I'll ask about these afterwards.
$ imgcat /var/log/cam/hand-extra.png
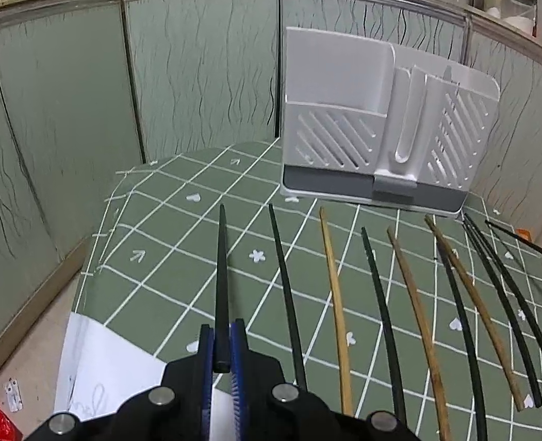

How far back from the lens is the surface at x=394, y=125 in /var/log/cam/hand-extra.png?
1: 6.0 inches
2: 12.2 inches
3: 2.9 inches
2
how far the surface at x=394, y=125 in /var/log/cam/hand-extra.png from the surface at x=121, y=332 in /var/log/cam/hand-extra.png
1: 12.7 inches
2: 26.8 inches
1
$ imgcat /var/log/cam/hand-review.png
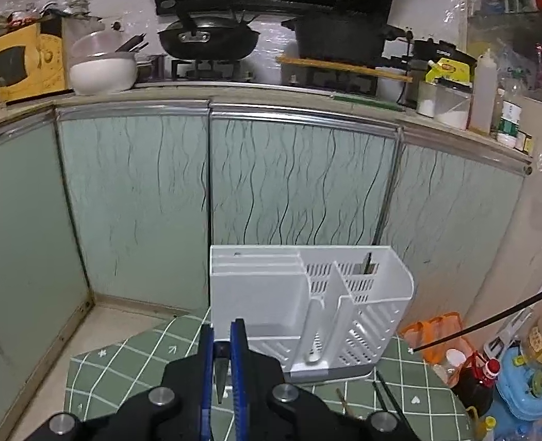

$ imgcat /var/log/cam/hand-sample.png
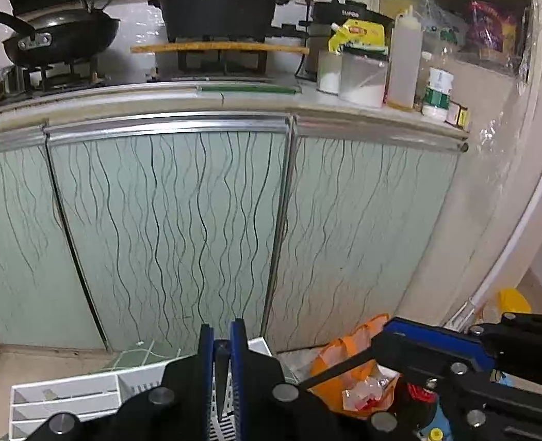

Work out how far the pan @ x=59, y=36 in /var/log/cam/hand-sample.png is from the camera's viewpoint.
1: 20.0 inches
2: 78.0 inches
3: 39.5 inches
1
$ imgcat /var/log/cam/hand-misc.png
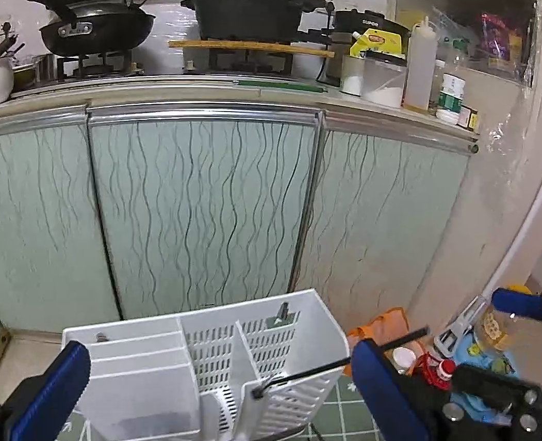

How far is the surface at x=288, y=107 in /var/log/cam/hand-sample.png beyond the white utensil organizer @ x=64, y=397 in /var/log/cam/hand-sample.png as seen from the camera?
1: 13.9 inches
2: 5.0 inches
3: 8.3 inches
1
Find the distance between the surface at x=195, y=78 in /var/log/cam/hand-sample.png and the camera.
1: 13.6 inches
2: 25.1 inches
2
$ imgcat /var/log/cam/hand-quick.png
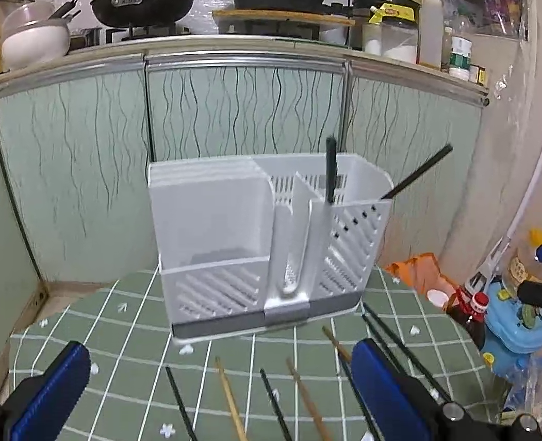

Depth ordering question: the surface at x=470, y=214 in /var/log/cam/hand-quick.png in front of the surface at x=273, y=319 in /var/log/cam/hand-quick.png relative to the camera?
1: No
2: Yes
1
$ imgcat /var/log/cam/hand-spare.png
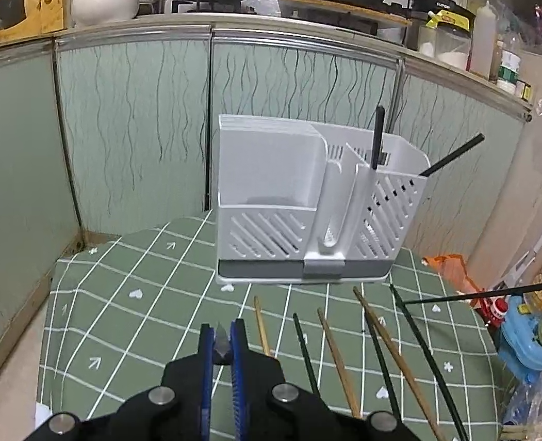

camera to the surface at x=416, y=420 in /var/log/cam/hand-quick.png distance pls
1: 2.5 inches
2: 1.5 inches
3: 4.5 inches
1
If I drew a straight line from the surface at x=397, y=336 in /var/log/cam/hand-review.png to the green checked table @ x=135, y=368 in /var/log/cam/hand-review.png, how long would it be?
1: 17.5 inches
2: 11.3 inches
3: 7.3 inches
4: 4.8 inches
1
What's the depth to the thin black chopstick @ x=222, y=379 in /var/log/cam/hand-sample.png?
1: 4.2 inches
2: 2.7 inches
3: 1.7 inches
1
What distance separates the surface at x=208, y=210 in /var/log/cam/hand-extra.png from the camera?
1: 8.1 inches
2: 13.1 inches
2
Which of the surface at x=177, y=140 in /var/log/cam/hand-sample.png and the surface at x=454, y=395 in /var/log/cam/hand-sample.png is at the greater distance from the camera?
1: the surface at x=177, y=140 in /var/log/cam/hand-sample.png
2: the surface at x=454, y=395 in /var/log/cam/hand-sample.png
1
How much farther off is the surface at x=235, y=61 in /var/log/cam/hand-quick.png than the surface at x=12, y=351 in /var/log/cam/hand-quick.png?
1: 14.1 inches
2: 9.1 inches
1
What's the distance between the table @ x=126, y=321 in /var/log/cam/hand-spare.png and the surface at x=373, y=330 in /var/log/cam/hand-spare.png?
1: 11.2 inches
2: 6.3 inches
1
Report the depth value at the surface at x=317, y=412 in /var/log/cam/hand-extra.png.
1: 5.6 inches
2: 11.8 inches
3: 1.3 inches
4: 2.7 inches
4
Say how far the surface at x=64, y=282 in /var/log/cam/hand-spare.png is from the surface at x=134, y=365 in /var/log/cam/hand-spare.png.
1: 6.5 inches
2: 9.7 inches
1
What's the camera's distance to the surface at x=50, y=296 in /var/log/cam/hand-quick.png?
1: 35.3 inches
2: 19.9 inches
1
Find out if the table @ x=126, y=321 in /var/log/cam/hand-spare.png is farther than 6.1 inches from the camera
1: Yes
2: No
1
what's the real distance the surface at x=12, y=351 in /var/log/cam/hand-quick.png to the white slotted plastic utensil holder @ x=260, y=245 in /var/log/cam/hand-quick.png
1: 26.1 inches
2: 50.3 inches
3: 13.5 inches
3
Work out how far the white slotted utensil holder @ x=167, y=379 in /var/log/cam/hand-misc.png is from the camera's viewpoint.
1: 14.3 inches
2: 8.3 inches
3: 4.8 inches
2
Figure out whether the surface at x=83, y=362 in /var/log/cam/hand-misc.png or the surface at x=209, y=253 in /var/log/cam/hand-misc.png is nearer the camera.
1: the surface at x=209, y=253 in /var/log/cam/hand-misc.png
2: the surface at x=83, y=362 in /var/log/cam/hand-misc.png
2
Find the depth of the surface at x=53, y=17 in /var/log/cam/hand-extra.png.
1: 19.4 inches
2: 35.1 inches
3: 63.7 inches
1
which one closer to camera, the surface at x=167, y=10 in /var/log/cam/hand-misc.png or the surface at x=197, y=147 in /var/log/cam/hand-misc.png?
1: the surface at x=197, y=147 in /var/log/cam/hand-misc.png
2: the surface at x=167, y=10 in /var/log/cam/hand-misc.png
1
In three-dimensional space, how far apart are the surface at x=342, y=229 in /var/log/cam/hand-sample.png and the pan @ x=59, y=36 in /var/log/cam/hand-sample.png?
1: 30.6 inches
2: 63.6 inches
1
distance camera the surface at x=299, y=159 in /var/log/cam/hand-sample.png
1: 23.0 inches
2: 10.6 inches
1
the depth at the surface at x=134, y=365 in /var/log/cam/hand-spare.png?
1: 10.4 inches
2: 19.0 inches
1
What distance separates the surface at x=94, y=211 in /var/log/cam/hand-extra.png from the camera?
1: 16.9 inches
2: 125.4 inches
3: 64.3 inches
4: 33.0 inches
4
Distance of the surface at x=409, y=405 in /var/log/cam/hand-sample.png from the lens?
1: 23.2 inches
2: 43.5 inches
1
